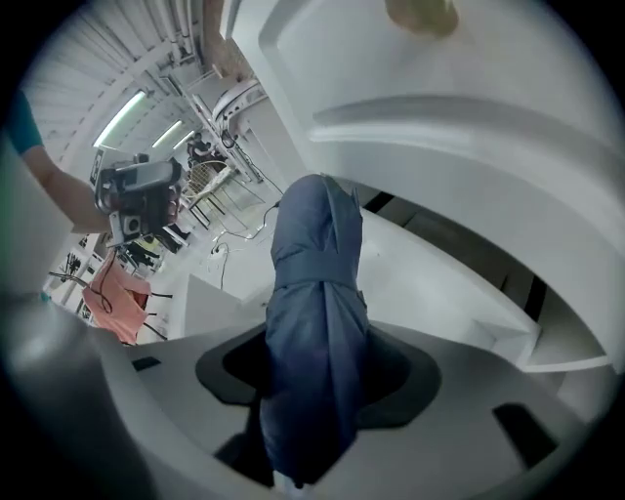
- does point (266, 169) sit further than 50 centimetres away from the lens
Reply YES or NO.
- YES
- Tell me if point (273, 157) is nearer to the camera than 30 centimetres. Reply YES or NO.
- NO
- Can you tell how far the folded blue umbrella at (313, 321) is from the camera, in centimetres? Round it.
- It's roughly 8 centimetres from the lens.
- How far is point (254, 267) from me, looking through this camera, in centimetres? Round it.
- 97 centimetres, roughly.
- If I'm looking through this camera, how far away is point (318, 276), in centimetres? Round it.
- The depth is 9 centimetres.
